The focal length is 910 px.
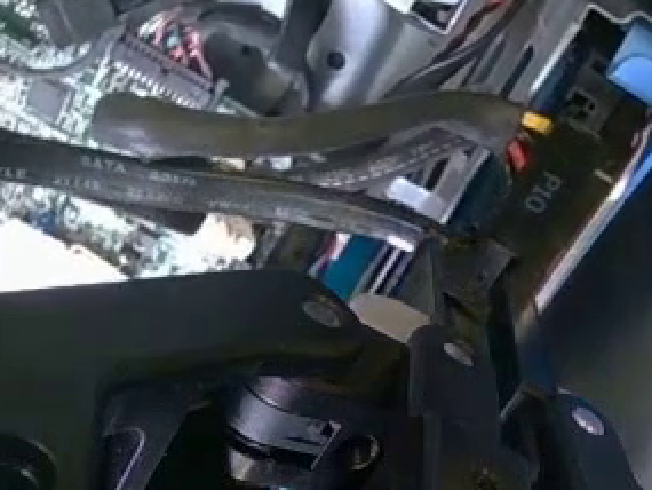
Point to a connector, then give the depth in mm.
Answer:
(527, 138), 144 mm

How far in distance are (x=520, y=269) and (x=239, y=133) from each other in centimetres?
5.0

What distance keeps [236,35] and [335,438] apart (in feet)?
0.629

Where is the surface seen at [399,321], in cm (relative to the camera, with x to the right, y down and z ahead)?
(1.0, 1.1, 12.5)

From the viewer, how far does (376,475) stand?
0.320 feet

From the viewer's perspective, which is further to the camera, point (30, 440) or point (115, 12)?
point (115, 12)

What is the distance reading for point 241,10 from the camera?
276 mm

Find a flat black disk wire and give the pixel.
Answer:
(168,188)

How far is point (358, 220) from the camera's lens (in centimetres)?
15.2

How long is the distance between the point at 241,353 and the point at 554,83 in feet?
0.239

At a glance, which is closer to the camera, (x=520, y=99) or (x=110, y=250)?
(x=520, y=99)

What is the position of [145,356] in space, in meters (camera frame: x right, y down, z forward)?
(-0.017, 0.011, 0.090)

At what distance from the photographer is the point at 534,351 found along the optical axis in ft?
0.427

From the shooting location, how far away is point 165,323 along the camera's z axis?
3.80 inches

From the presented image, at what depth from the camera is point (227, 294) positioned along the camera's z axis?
4.20 inches

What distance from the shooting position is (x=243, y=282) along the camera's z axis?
11.1 cm

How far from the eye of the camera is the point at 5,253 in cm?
31.4

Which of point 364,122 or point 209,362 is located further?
point 364,122
